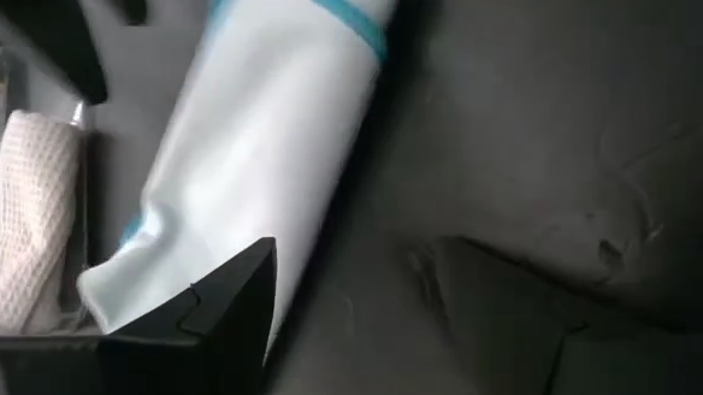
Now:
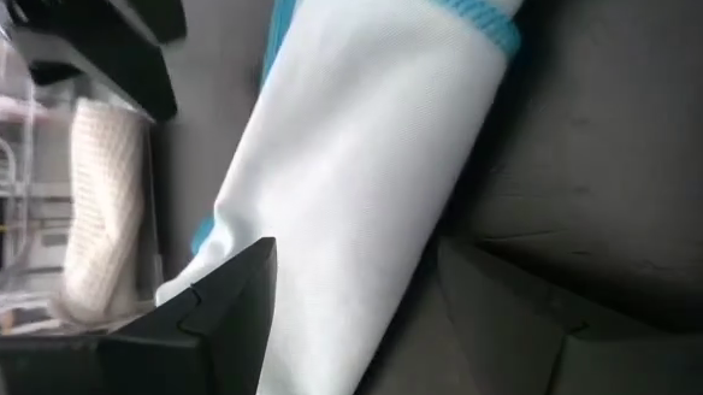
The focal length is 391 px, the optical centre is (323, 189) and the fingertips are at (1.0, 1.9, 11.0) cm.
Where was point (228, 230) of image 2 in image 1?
[157, 219]
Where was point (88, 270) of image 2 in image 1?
[7, 284]
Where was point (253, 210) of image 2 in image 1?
[182, 197]
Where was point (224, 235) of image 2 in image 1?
[154, 224]
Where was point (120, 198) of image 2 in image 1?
[50, 208]
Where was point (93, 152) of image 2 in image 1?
[22, 163]
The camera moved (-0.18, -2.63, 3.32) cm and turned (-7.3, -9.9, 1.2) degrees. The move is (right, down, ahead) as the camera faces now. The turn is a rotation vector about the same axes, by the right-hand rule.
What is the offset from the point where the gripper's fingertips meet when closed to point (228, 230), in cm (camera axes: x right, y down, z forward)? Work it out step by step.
In image 1: (157, 219)
Lens distortion: small
Without the rotation = (157, 219) rotated by (7.3, 9.9, -1.2) degrees = (232, 171)
Shift in y = 171 - 230 = -59 px
Pixels from centre = 171 - 189 = -18 px
Depth = (focal length * move down - pixels from centre * move ahead) / shift = (391 * (-2.63) - (-18) * 3.32) / (-59) = (-1028.33 - (-59.76)) / (-59) = -968.57 / (-59) = 16.4 cm
Right of the camera = (x - centre x) * depth / focal length = (228 - 323) * 16.4 / 391 = -4.0 cm
Down from the camera = (y - centre y) * depth / focal length = (230 - 189) * 16.4 / 391 = 1.7 cm
Offset = (right, down, depth) - fingertips = (-4.0, 1.7, 16.4) - (1.0, 1.9, 11.0) = (-5.0, -0.2, 5.4) cm
Between the fingers? no
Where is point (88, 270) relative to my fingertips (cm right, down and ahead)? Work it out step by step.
In image 1: (7, 284)
Lens distortion: small
Without the rotation = (7, 284) rotated by (7.3, 9.9, -1.2) degrees = (112, 230)
Shift in y = 230 - 270 = -40 px
Pixels from centre = 230 - 189 = 41 px
Depth = (focal length * move down - pixels from centre * move ahead) / shift = (391 * (-2.63) - 41 * 3.32) / (-40) = (-1028.33 - 136.12) / (-40) = -1164.45 / (-40) = 29.1 cm
Right of the camera ~ -17.6 cm
Down from the camera ~ 6.1 cm
Offset = (right, down, depth) - fingertips = (-17.6, 6.1, 29.1) - (1.0, 1.9, 11.0) = (-18.6, 4.2, 18.1) cm
Between the fingers? no
